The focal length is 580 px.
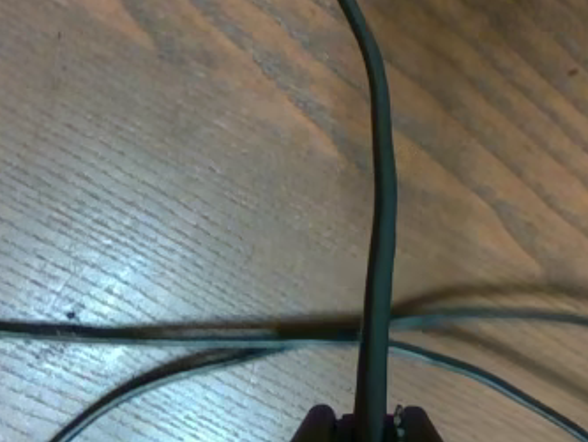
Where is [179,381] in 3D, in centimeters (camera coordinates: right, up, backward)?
(-4.1, -5.9, -21.5)

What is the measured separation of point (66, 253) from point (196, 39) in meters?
0.085

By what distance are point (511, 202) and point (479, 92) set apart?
4.2cm

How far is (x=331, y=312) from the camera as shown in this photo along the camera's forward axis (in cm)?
21.1

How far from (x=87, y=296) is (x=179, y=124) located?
2.67 inches

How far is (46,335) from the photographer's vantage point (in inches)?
8.32

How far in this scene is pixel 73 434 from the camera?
0.218 metres

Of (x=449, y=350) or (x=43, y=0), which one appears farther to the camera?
(x=449, y=350)

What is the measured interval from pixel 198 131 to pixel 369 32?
0.220ft

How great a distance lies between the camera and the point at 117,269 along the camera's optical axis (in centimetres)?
20.8

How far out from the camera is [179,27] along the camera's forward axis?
19.5 centimetres

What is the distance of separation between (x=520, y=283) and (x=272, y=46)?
4.92 inches

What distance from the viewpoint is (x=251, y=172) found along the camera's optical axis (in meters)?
0.203

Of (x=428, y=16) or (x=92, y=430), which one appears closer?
(x=428, y=16)

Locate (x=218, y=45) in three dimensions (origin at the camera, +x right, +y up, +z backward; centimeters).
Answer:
(-2.4, 5.8, -19.6)

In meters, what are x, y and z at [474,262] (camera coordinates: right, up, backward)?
(0.068, -0.016, -0.209)

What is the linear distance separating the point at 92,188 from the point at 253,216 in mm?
54

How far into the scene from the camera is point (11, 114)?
0.199 meters

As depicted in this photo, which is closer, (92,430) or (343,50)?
(343,50)

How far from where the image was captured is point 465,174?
204mm

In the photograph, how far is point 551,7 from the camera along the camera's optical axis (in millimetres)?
195
